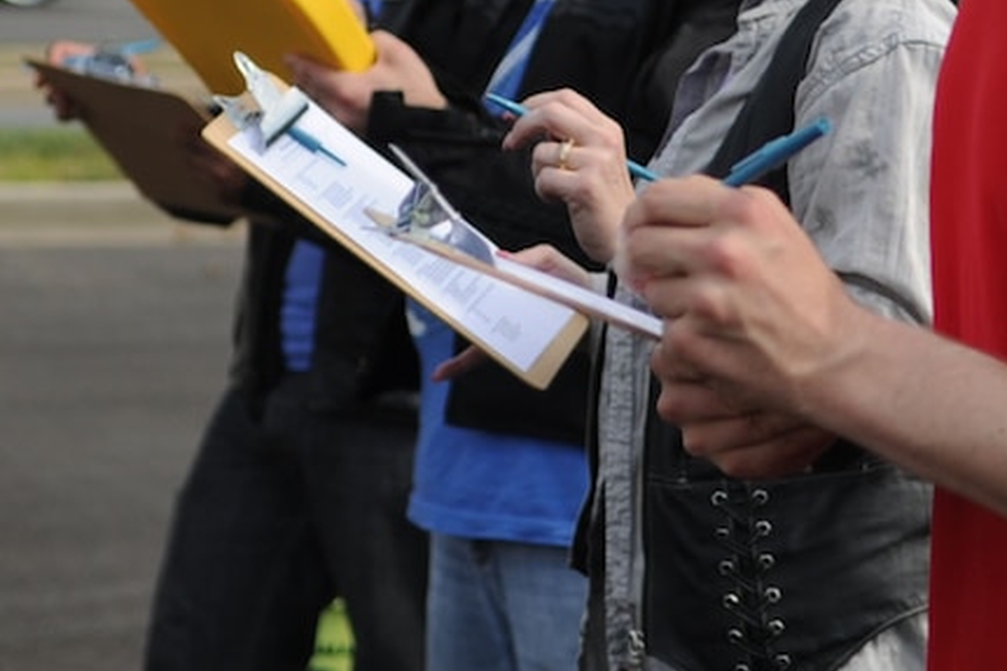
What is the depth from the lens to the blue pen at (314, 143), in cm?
266.4
